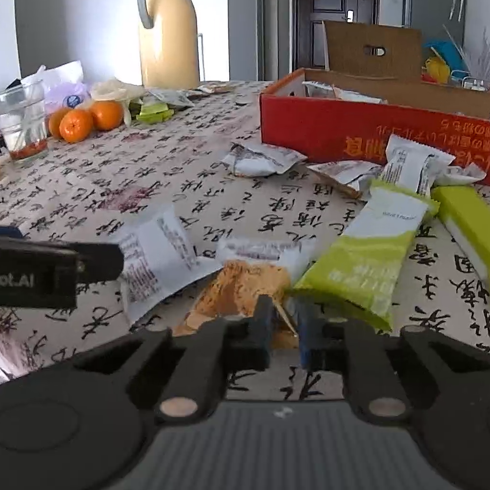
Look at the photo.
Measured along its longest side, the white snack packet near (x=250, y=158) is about 0.071 m.
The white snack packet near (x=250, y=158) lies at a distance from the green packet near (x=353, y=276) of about 0.186 m.
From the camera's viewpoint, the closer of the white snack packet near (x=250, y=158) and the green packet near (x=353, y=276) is the green packet.
